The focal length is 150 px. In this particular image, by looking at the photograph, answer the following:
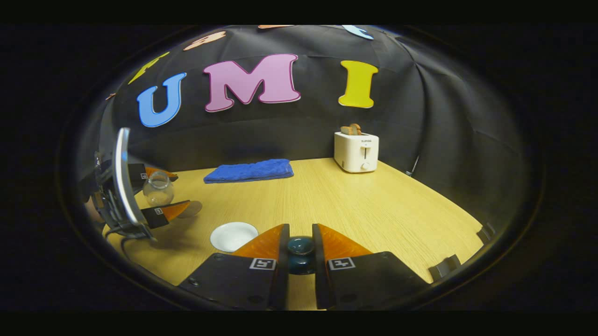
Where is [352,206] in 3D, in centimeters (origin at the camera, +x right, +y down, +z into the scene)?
(13.3, 9.7, 35.0)

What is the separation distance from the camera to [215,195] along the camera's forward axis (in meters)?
0.437

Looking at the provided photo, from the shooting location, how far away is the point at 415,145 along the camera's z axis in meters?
0.650

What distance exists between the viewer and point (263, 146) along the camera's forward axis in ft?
2.132

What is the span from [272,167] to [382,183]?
0.430m

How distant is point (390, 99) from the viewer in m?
0.545

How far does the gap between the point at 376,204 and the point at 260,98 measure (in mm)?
589

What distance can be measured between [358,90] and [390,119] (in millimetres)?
234

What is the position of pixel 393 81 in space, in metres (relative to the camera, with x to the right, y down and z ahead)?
(0.462, -0.505, 0.488)

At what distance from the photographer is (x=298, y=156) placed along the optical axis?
70.3 cm

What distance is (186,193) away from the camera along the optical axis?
433mm

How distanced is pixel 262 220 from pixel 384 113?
72.9 cm

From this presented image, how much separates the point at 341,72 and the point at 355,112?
0.223 m

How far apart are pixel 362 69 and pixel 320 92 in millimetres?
251

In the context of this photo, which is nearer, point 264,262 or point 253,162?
point 264,262

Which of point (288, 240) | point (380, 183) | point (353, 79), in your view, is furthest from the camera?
point (353, 79)

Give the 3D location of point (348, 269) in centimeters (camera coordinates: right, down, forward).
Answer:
(2.6, 5.9, 6.0)

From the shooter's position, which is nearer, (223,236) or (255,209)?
(223,236)

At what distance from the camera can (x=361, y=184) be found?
45.4cm

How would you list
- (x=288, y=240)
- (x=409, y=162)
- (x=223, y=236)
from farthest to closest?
(x=409, y=162), (x=223, y=236), (x=288, y=240)

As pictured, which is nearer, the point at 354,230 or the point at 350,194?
the point at 354,230

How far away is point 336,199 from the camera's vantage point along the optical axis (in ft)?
1.275

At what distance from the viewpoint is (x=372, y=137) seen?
0.467m
